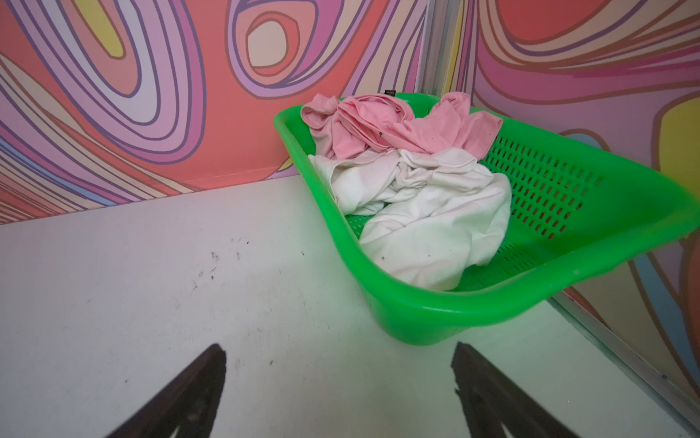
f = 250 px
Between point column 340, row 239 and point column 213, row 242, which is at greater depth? point column 213, row 242
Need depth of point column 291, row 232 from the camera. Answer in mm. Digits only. 305
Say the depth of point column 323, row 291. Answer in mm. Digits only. 237
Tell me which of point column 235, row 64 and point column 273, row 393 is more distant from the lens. point column 235, row 64
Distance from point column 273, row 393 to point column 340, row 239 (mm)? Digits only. 116
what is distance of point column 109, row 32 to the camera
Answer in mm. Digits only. 307
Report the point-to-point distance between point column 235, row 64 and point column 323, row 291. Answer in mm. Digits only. 327
